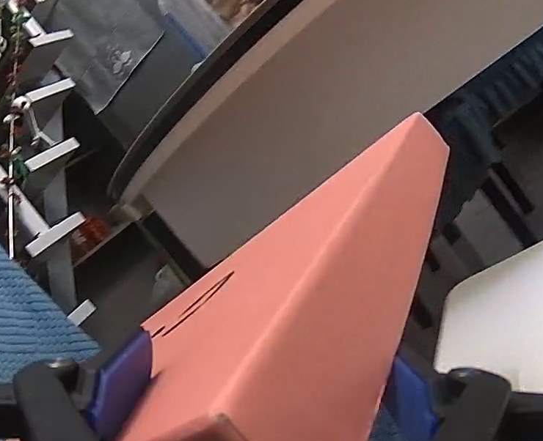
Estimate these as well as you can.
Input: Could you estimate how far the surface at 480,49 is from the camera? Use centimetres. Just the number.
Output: 53.7
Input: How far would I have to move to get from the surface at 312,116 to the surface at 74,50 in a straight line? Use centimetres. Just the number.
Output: 185.1
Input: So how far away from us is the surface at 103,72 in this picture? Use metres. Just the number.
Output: 2.144
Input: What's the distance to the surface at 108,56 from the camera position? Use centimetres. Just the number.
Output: 210.1
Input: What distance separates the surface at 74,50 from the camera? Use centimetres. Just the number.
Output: 214.6
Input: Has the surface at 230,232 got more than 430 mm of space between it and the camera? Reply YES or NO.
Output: YES
